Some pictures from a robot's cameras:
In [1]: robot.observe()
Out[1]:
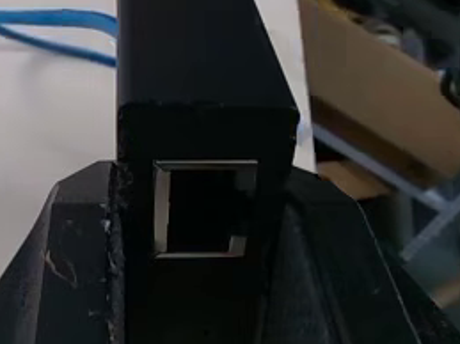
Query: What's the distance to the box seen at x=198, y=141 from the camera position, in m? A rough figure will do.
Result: 0.08
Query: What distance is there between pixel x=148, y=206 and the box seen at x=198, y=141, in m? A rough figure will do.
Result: 0.01
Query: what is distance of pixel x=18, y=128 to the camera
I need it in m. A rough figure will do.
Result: 0.31
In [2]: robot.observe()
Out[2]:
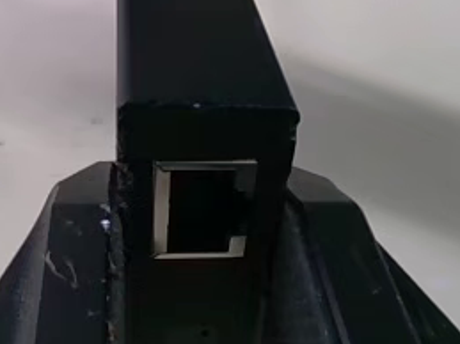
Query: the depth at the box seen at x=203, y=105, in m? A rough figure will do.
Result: 0.08
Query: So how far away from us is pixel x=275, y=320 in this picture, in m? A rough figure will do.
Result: 0.09
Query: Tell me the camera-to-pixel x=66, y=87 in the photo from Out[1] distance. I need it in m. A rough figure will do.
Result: 0.35
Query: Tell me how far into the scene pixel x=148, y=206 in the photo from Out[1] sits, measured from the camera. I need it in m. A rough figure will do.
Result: 0.08
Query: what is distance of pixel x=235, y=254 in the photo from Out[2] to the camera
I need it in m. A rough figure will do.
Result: 0.09
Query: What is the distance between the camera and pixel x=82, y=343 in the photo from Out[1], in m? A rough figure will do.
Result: 0.06
